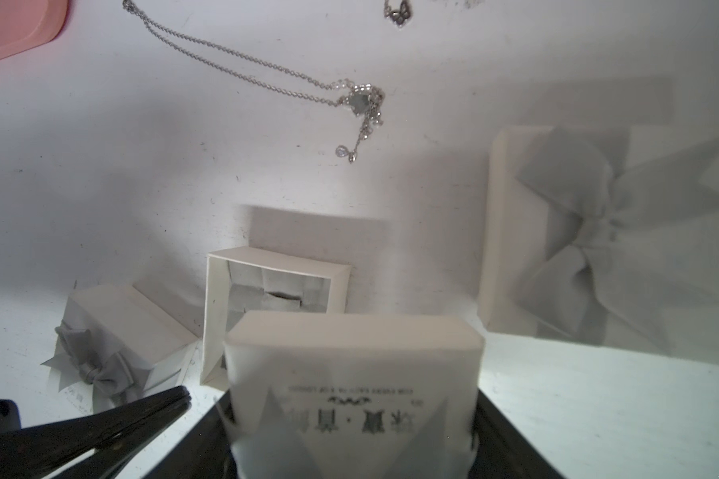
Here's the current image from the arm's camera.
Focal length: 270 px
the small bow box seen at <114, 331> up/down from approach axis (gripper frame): 1.2 inches down.
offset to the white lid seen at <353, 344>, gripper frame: 0.0 inches to the left, 1.2 inches up, 0.4 inches back.
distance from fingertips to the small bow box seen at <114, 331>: 6.2 inches.
